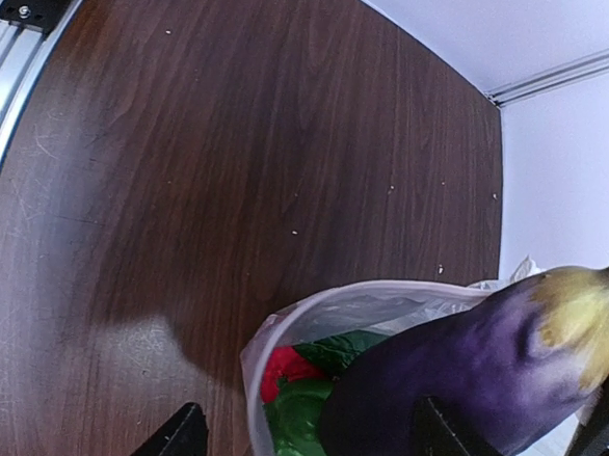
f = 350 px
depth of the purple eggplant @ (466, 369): 9.1 cm
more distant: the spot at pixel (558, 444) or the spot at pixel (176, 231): the spot at pixel (558, 444)
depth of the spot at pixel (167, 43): 30.2 cm
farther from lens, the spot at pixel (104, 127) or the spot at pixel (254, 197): the spot at pixel (254, 197)
